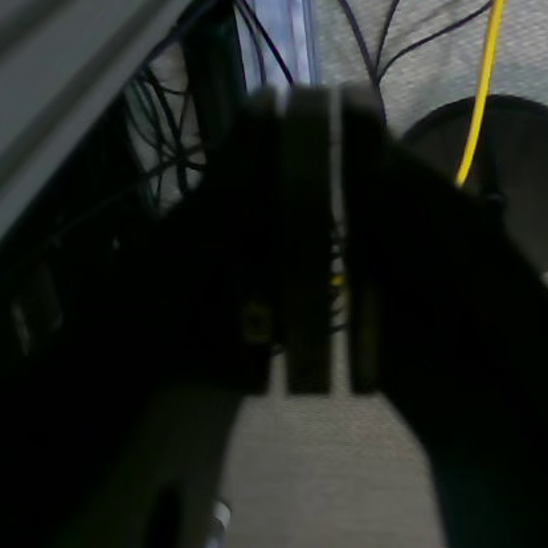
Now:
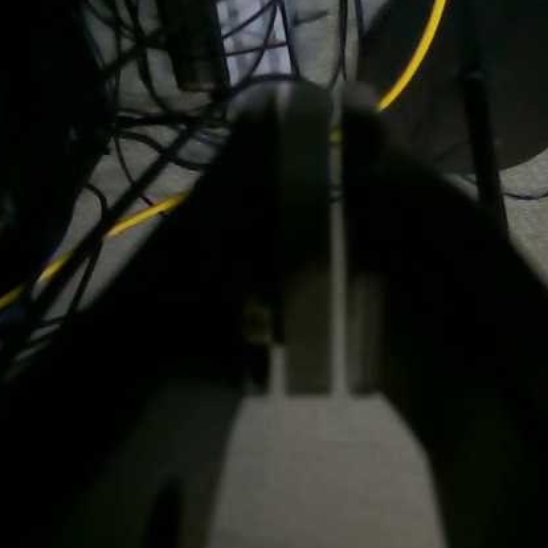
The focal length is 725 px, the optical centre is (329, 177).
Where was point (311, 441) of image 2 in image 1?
[328, 529]
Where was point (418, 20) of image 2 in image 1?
[441, 145]
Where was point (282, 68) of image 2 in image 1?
hidden
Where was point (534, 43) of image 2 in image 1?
out of view
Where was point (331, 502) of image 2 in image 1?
out of view
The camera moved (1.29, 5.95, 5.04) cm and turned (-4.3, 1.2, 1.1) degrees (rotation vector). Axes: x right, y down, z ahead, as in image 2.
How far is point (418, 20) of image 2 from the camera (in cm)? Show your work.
Same point in image 1: (441, 145)
Lens distortion: small
Corrected for the turn = (441, 145) rotated by (4.3, -1.2, -1.1) degrees = (425, 88)
Shift in y = 88 − 20 = 68 px
Pixels from centre = 88 − 177 = -89 px
Depth = (focal length × move down − pixels from centre × move ahead) ÷ shift = (725 × 5.95 − (-89) × 5.04) ÷ 68 = (4313.75 − (-448.56)) ÷ 68 = 4762.31 ÷ 68 = 70.0 cm
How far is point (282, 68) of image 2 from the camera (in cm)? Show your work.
Same point in image 1: hidden, so can't triangulate
Depth by eye ≈ 71.6 cm
